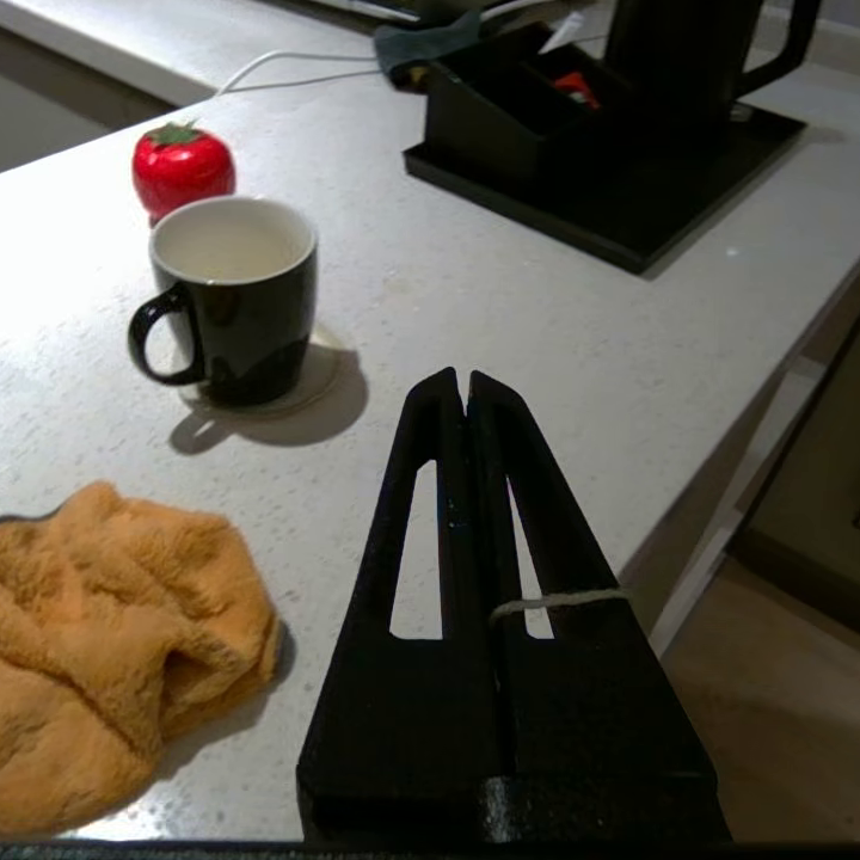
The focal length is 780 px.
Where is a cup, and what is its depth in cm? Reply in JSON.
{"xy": [233, 243], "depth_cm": 44.0}
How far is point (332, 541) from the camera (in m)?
0.395
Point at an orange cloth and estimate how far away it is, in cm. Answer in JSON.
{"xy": [94, 607], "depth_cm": 32.4}
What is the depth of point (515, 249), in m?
0.605
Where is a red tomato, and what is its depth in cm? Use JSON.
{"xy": [180, 165], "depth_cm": 55.3}
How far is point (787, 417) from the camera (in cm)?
111.4
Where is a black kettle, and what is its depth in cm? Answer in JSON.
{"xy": [679, 40], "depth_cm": 67.3}
